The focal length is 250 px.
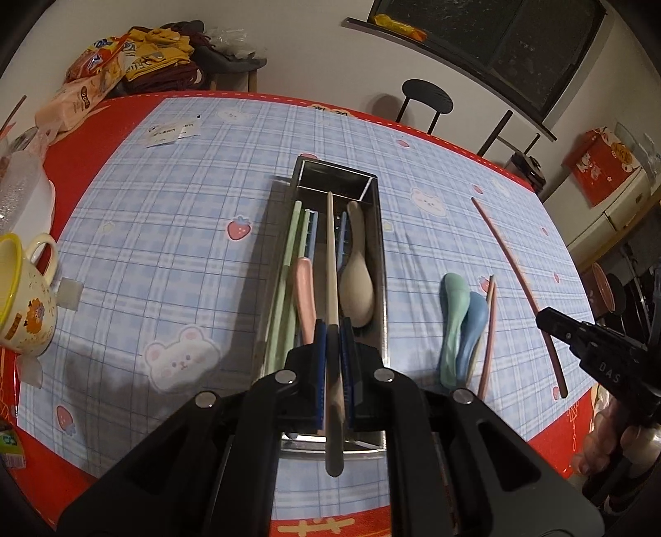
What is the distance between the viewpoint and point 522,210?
496 mm

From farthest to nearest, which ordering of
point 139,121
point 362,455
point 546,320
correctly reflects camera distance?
point 139,121 → point 546,320 → point 362,455

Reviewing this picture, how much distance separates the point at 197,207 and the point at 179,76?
1.841 feet

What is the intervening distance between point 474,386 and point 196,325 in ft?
0.932

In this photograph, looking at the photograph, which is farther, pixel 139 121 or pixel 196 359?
pixel 139 121

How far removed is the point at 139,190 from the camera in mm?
236

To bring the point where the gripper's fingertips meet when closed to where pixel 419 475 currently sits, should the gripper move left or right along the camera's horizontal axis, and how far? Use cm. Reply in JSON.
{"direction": "right", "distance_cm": 1.9}

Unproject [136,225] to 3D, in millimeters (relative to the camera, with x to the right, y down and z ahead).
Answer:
(-210, -43, 214)

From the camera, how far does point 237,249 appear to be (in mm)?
236

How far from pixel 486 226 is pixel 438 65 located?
106.9 cm

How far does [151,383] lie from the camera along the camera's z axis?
0.490ft

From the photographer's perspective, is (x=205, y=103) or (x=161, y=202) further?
(x=205, y=103)

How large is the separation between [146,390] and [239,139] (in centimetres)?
34.1

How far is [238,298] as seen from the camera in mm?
211

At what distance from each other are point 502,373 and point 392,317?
17.1cm

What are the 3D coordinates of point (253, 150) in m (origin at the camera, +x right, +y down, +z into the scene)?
(-0.108, -0.160, 0.320)

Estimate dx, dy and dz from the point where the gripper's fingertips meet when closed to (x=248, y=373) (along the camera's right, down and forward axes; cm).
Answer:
(-6.4, 5.1, 5.0)

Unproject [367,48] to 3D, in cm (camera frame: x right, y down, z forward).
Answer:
(16.9, -98.6, 83.4)

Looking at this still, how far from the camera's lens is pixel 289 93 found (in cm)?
101.2

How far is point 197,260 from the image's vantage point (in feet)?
0.714

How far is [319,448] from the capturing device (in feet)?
0.445

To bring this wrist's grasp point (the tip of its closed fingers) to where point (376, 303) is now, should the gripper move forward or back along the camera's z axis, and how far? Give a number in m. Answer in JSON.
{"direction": "forward", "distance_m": 0.074}

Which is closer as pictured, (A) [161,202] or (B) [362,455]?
(B) [362,455]

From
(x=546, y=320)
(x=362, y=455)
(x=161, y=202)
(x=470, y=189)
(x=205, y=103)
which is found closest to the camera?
(x=362, y=455)

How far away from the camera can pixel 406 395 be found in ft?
0.215

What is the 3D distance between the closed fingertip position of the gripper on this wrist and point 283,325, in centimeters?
8.9

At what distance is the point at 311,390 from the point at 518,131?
185.1 centimetres
